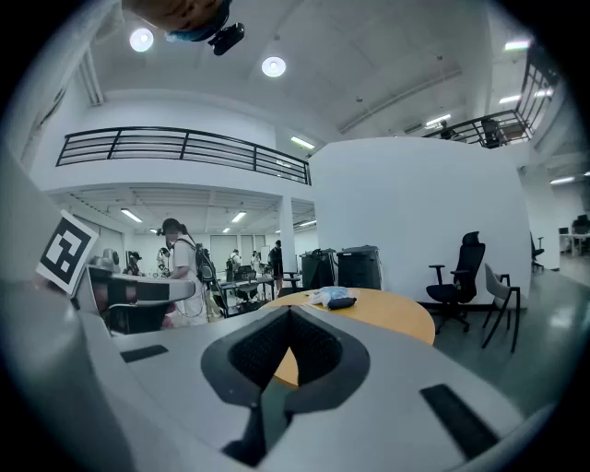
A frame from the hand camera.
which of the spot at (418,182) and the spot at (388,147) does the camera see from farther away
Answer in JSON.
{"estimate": "spot at (388,147)"}
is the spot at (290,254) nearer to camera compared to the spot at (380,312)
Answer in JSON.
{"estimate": false}
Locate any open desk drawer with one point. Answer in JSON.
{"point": null}
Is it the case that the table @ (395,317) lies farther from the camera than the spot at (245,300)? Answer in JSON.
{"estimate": false}
